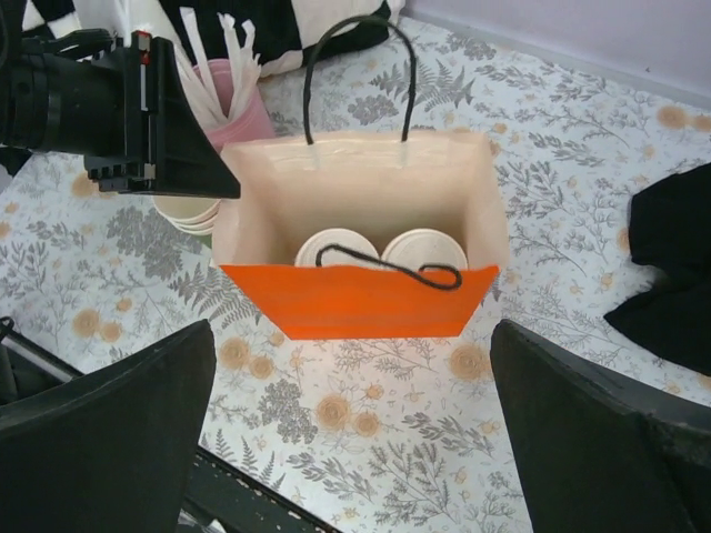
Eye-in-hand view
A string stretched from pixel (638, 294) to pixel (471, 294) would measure 286 mm.
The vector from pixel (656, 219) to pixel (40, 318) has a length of 822 mm.
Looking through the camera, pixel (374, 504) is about 534 mm away.
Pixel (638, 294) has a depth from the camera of 567 mm.
